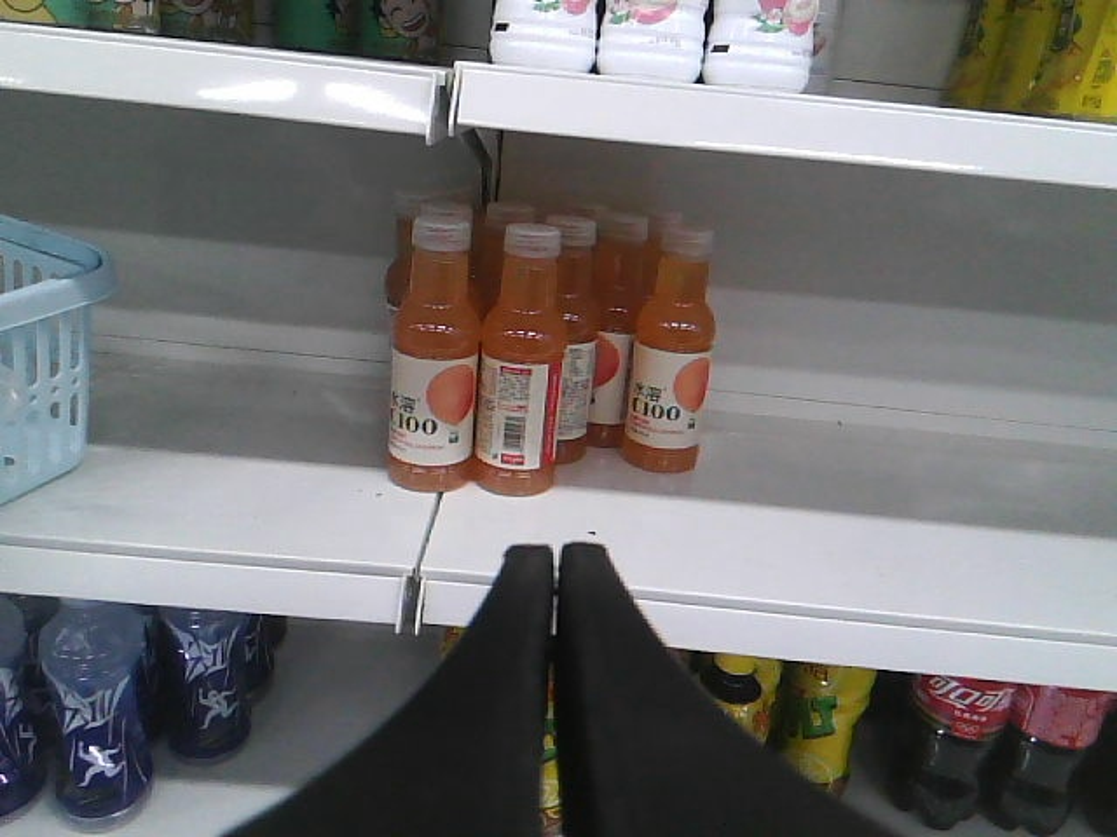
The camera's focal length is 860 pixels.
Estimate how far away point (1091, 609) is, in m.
0.579
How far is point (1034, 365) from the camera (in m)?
0.852
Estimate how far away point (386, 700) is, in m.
0.866
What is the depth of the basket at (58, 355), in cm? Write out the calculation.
Actual span ≈ 16.8 cm
Edges: (58, 236), (58, 475)
Span in the image = 475 - 236 = 239 px
Depth = focal length · actual span / span in the image = 860 · 16.8 / 239 = 60.5 cm
